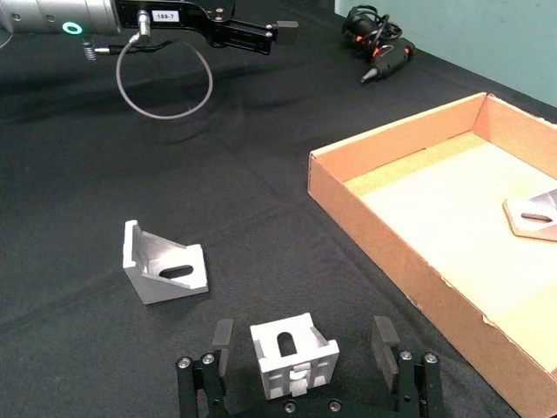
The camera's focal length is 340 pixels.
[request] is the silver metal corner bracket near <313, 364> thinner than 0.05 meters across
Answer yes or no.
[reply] yes
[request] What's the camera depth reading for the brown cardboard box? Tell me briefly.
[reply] 0.279 meters or so.
